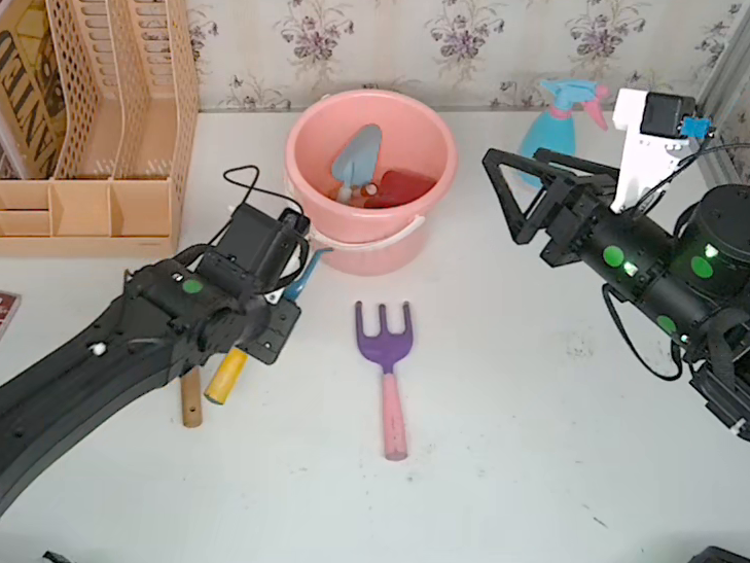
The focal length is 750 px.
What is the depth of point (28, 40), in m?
0.98
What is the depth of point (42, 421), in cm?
46.7
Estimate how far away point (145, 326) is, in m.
0.55
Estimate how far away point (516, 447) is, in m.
0.89
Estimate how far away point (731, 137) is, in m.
1.24
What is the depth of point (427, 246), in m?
1.06
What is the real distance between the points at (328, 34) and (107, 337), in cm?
74.5
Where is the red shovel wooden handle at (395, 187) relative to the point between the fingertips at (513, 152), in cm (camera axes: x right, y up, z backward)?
-6.7, -3.2, -36.4
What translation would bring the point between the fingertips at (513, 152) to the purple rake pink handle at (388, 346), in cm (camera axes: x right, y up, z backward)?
-8.0, -23.3, -32.1
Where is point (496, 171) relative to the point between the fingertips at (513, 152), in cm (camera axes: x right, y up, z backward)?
-2.3, -1.6, 3.7
